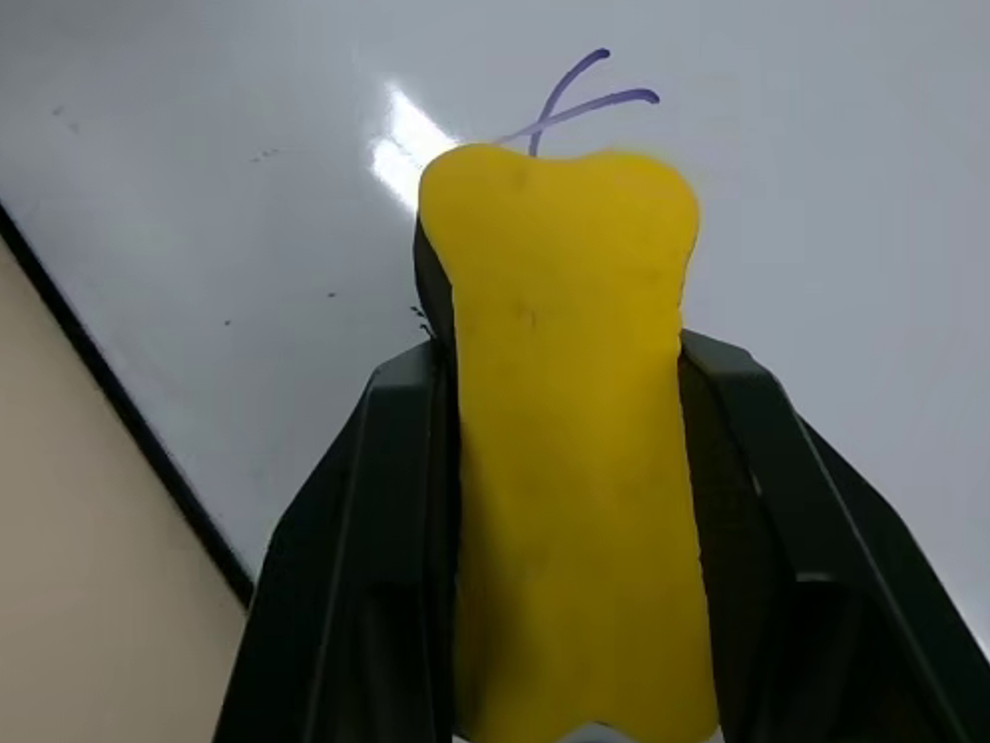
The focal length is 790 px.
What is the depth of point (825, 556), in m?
0.063
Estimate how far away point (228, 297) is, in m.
0.167
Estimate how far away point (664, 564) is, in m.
0.080
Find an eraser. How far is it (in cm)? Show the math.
Location: (570, 415)
Edges: (557, 160), (578, 728)
Span in pixels = √((578 - 557)² + (728 - 160)²) = 568 px
True span ≈ 6.2 cm
Depth = focal length × true span / span in pixels = 790 × 6.2 / 568 = 8.6 cm
